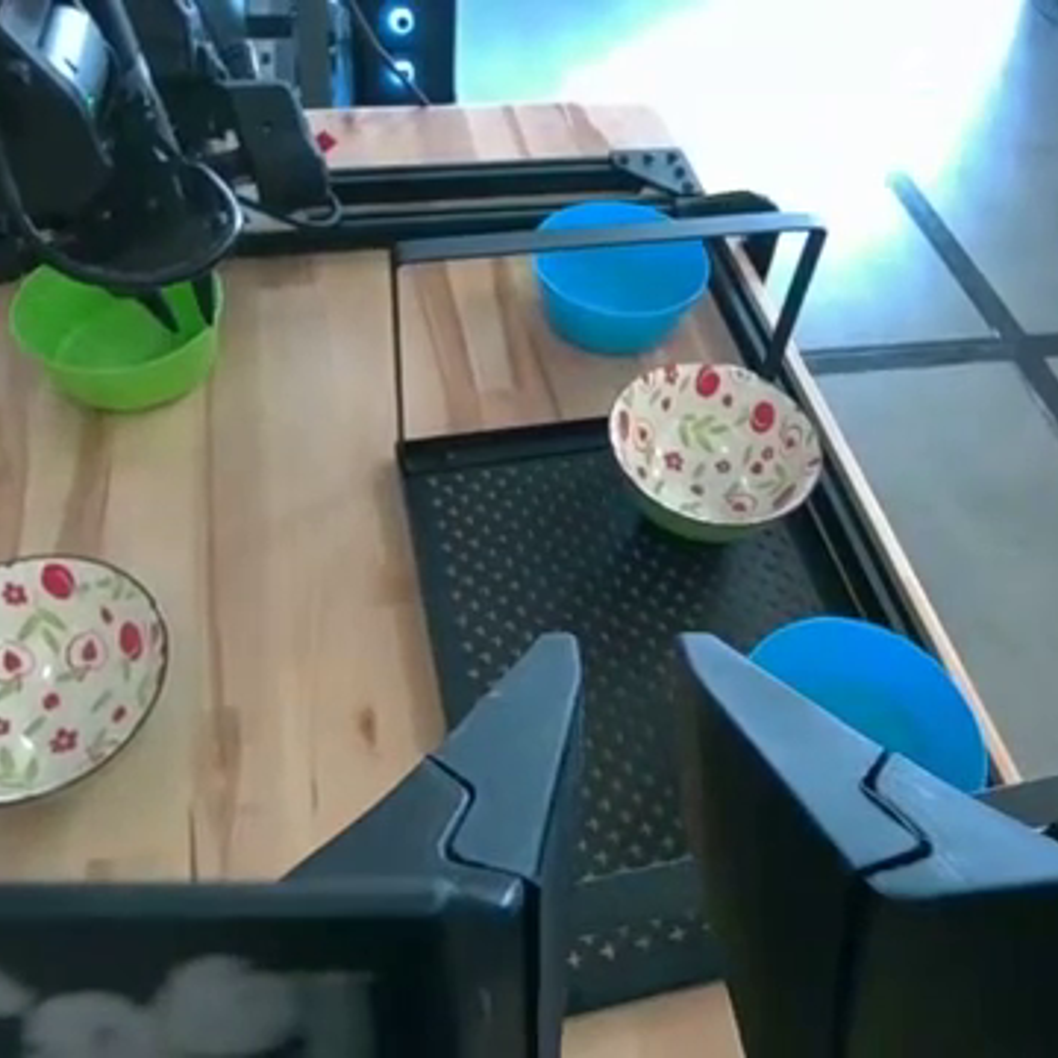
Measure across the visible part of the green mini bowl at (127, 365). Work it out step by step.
Real size ≈ 11.6 cm
Opposite edges: (13, 333), (214, 353)
Size in pixels = √((214 - 13)² + (353 - 333)²) = 202 px
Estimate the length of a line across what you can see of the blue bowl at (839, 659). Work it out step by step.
Real size ≈ 10.4 cm
Opposite edges: (791, 625), (986, 755)
Size in pixels = √((986 - 791)² + (755 - 625)²) = 234 px
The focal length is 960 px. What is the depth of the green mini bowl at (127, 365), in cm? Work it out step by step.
Depth = focal length · real size / size in pixels = 960 · 11.6 / 202 = 55.1 cm
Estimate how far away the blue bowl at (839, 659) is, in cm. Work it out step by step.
Depth = focal length · real size / size in pixels = 960 · 10.4 / 234 = 42.7 cm
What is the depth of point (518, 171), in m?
0.75
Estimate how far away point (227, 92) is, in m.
0.49
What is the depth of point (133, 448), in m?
0.56
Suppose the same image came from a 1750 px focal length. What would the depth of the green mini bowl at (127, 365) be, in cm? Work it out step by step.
Depth = focal length · real size / size in pixels = 1750 · 11.6 / 202 = 100.5 cm
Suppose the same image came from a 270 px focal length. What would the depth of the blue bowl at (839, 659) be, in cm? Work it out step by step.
Depth = focal length · real size / size in pixels = 270 · 10.4 / 234 = 12.0 cm
